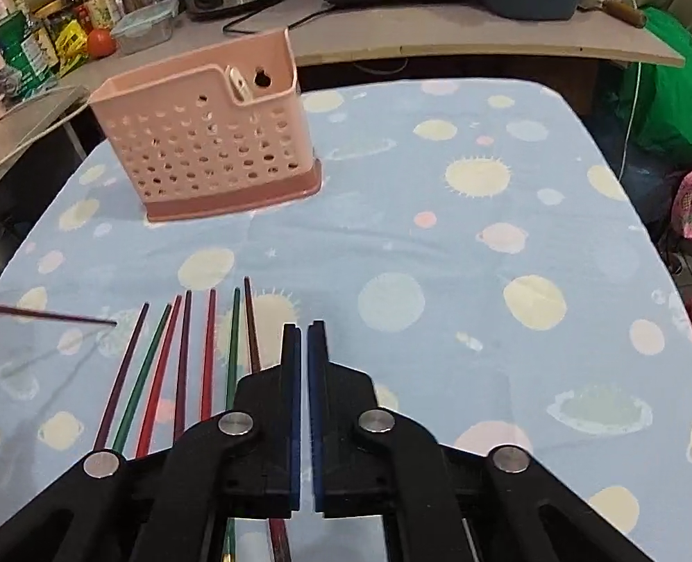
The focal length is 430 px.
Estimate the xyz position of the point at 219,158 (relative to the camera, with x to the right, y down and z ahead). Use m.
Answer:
(-0.111, -0.107, 0.356)

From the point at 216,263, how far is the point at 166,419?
14.3 centimetres

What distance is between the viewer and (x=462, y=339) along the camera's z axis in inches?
10.78

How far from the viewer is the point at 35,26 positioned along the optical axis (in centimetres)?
71.3

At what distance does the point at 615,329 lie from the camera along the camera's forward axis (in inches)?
10.11

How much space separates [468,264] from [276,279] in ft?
0.481

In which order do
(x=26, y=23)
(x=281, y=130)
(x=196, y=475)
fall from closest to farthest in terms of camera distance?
(x=196, y=475) → (x=281, y=130) → (x=26, y=23)

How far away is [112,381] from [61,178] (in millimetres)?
640

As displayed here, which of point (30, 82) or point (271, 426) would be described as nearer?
point (271, 426)

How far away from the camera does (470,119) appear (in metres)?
0.446

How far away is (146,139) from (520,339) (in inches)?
13.42

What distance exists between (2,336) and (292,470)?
1.385ft

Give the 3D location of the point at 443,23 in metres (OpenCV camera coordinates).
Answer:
(0.166, -0.403, 0.587)

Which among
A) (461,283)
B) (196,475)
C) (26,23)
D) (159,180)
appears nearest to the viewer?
(196,475)

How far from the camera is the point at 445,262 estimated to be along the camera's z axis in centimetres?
31.7

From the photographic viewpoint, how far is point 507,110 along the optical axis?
45.1 centimetres

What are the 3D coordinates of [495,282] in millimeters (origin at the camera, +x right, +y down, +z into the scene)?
(108, 3, 299)

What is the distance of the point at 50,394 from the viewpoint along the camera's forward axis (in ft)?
0.937

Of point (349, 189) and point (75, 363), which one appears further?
point (349, 189)

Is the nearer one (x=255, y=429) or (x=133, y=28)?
(x=255, y=429)

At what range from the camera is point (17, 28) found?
0.585 m

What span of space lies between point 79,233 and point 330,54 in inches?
16.47

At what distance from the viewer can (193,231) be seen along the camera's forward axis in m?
0.390
